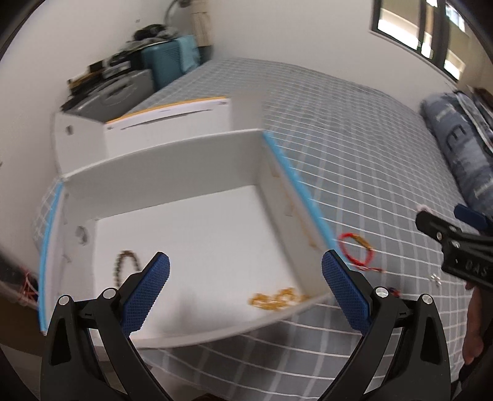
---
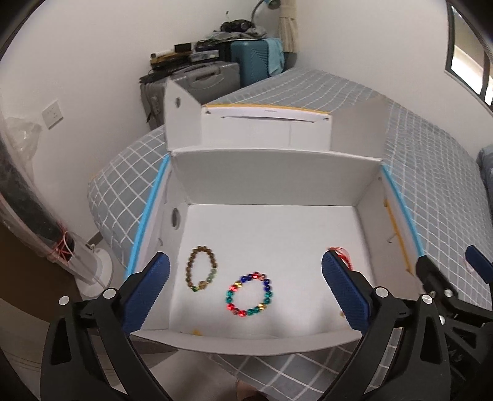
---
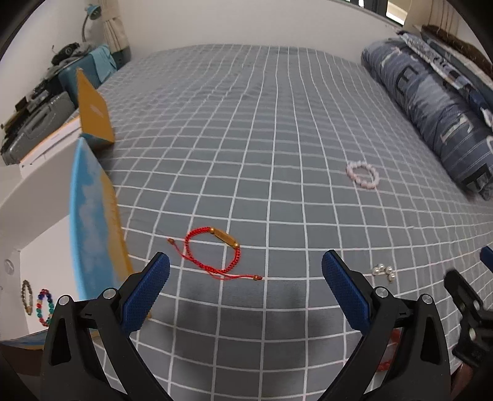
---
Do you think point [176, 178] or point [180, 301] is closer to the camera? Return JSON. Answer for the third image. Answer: {"answer": "point [180, 301]"}
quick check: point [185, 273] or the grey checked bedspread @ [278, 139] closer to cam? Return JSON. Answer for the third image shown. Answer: {"answer": "point [185, 273]"}
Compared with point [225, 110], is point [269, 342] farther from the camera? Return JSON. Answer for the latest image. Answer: {"answer": false}
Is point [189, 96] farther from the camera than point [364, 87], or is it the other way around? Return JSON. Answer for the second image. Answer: {"answer": "point [364, 87]"}
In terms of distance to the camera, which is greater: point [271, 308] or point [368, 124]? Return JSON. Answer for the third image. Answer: {"answer": "point [368, 124]"}
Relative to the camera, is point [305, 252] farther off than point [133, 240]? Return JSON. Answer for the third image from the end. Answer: {"answer": false}
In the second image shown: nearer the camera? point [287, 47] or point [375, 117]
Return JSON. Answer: {"answer": "point [375, 117]"}
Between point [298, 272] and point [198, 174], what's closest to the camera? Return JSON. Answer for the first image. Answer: {"answer": "point [298, 272]"}
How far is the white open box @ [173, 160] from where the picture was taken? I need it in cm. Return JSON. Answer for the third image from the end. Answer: {"answer_cm": 25.2}
